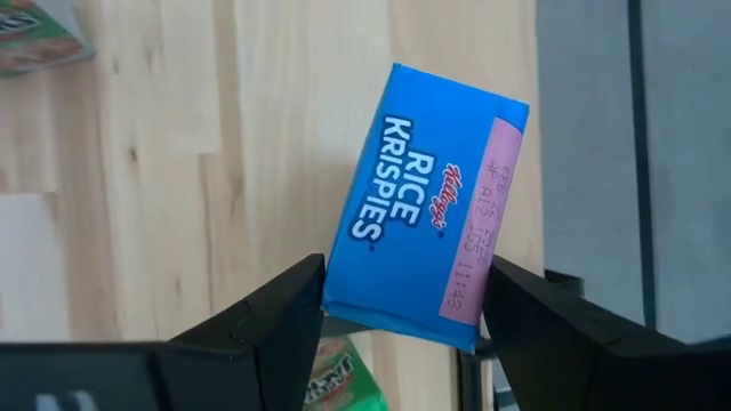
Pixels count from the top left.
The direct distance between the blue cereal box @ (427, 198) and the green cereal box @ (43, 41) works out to 32 centimetres.
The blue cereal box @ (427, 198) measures 4 centimetres across.
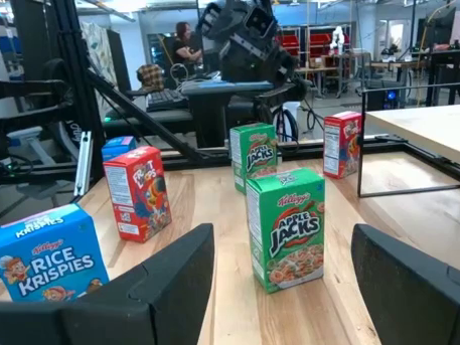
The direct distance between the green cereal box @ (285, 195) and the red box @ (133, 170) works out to 23 centimetres.
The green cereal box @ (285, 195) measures 8 centimetres across.
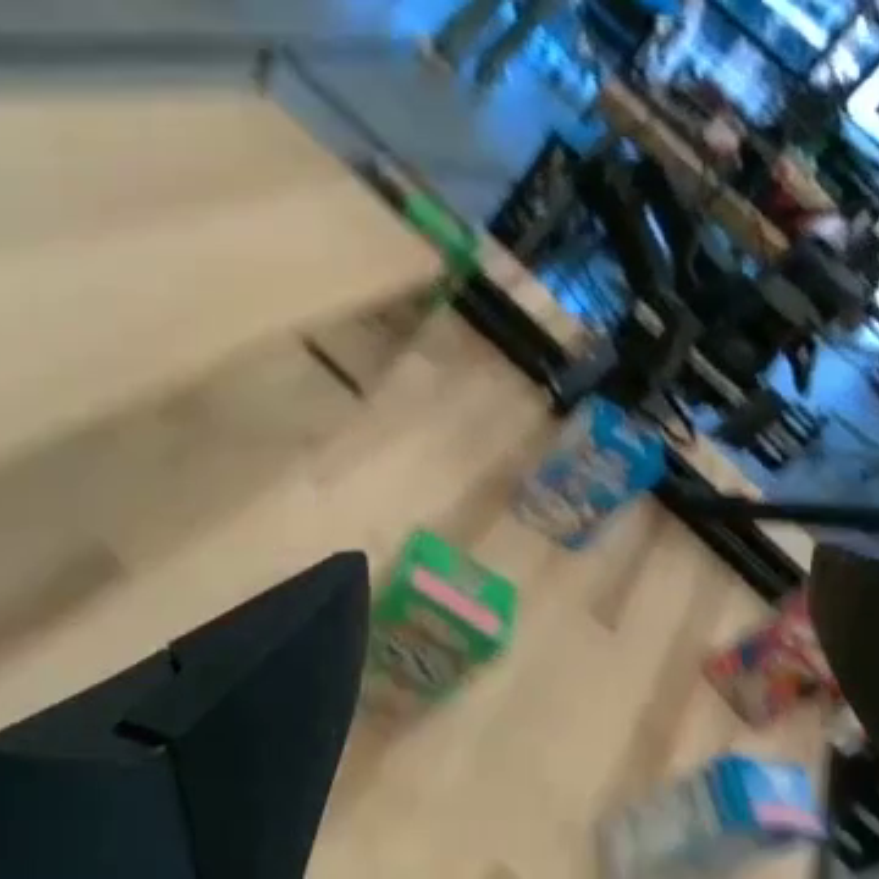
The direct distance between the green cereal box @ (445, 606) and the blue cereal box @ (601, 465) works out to 26 centimetres.
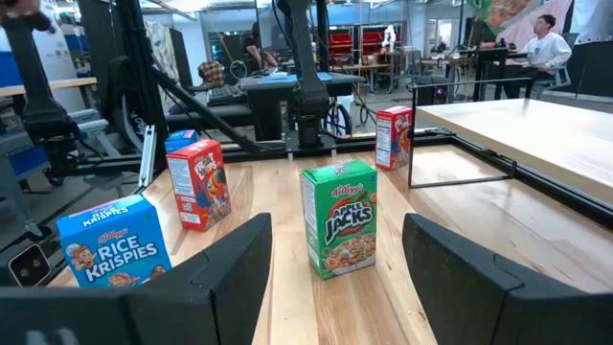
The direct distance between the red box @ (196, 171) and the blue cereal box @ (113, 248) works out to 19 centimetres.
